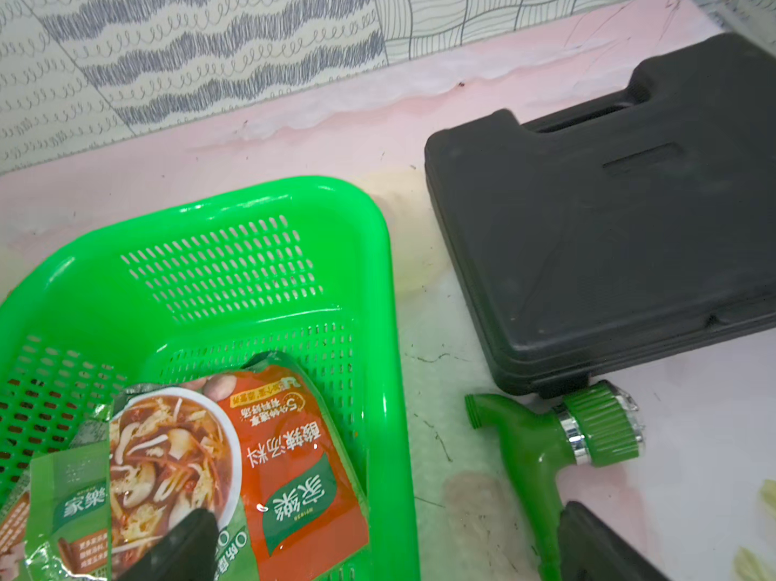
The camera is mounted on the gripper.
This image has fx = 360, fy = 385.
The black case at pixel column 684, row 214 or the green tap fitting at pixel column 590, row 430 — which is the hand nearer to? Reply in plain English.

The green tap fitting — that one's closer.

How far in the gripper's pointing direction does the basket at pixel column 259, row 268 lie beyond the fingertips? Give it in mm. Reply in plain English.

Estimated 197 millimetres.

The basket at pixel column 259, row 268 is to the right of the end effector, true?

no

